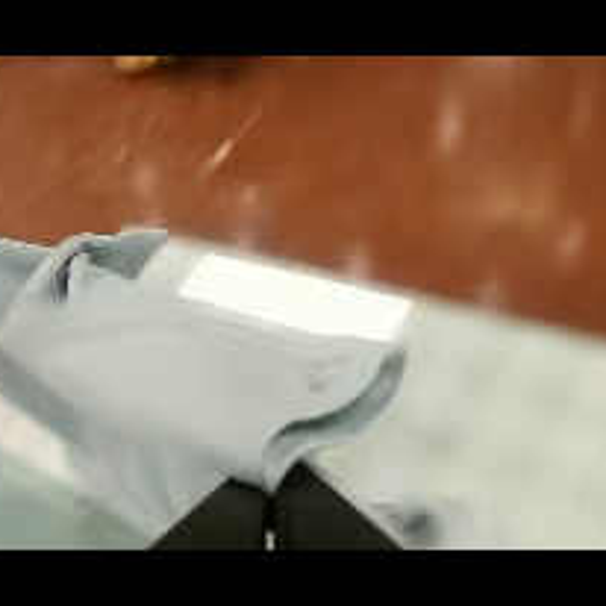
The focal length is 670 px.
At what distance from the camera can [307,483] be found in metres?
0.167

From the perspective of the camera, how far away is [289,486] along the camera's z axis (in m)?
0.162

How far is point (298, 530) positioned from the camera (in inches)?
5.54

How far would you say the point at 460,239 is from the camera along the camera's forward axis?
0.692 metres
